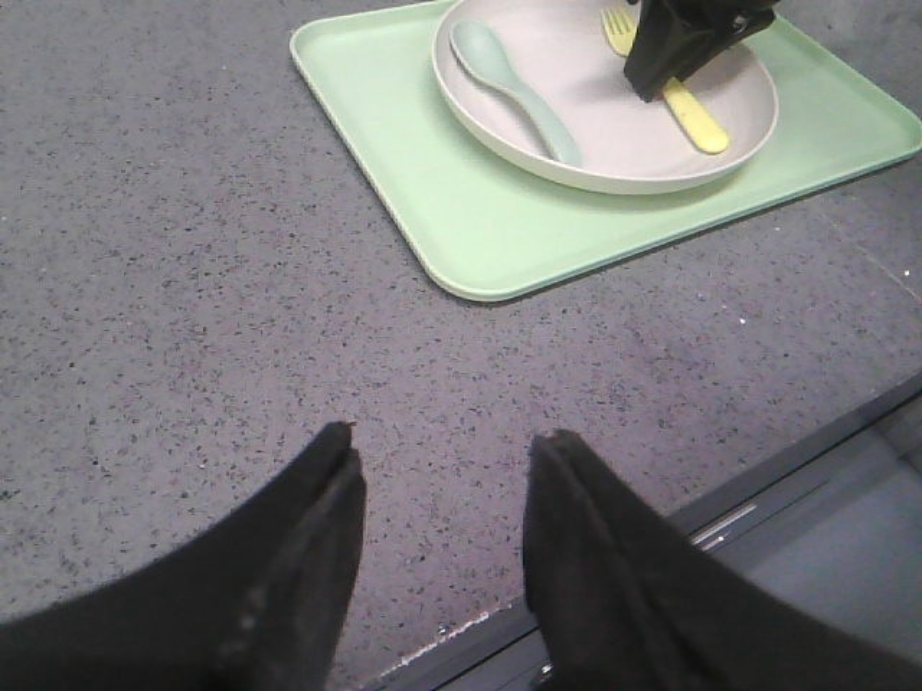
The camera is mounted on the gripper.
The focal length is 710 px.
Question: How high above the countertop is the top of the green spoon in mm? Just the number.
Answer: 19

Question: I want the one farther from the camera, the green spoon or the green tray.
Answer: green spoon

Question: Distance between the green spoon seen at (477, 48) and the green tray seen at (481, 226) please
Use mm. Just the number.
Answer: 160

